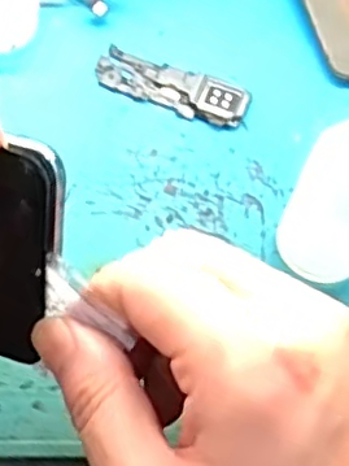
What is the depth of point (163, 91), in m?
0.305
